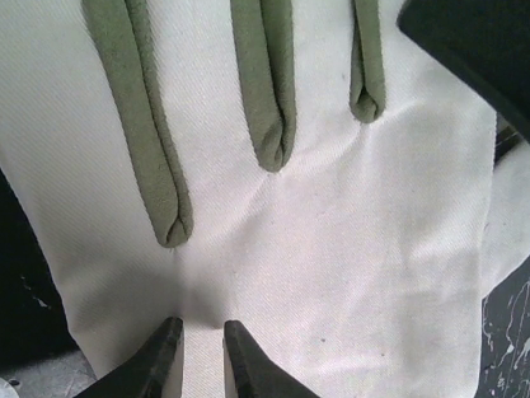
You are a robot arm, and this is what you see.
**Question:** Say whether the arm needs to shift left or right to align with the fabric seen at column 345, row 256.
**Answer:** From what I can see, right.

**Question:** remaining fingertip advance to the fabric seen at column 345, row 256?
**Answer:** The fabric seen at column 345, row 256: 1.2 in.

